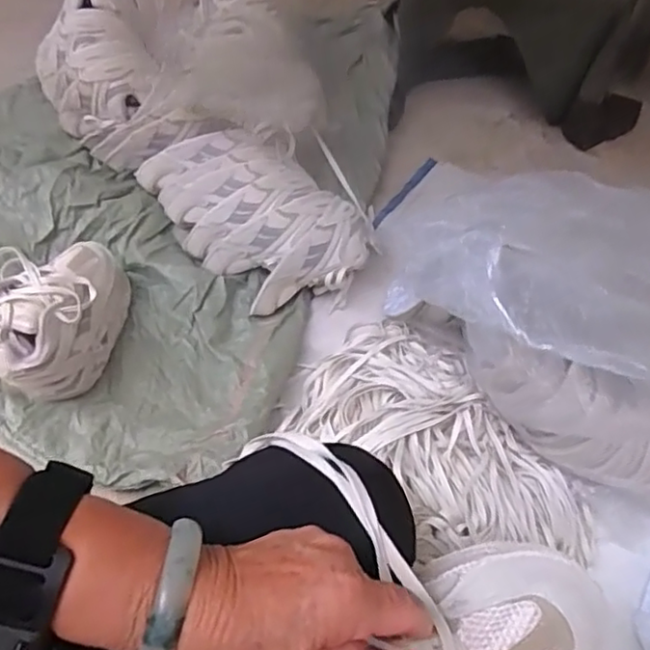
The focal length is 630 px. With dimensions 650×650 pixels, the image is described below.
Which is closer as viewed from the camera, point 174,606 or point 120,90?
point 174,606

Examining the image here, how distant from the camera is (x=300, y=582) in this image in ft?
0.84

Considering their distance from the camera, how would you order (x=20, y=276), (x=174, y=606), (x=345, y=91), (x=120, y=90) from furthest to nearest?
(x=345, y=91), (x=120, y=90), (x=20, y=276), (x=174, y=606)

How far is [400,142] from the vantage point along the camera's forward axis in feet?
3.69

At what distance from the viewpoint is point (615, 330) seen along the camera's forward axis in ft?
2.37

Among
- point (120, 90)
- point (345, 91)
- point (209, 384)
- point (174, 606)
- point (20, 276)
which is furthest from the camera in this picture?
point (345, 91)

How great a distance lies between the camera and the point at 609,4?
1044 millimetres

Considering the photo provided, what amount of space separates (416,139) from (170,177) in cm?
45.1

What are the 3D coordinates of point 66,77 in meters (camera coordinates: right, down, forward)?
(-0.409, -0.391, 0.999)

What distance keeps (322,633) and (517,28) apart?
1.15 metres

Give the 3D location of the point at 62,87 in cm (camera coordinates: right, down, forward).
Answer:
(-42.6, -38.5, 102.5)

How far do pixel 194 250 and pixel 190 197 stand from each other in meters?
0.08

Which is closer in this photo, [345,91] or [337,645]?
[337,645]

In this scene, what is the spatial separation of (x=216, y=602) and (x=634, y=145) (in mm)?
1286

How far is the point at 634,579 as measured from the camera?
796 mm

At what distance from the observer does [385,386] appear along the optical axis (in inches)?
31.39

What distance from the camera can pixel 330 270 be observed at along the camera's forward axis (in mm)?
892

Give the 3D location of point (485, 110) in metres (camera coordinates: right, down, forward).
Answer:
(0.309, -0.413, 1.218)

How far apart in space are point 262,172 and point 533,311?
0.45m

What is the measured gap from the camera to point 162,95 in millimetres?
954

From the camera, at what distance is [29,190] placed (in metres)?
0.95

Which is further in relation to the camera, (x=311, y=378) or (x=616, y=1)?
(x=616, y=1)

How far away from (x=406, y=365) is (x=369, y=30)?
0.69 meters
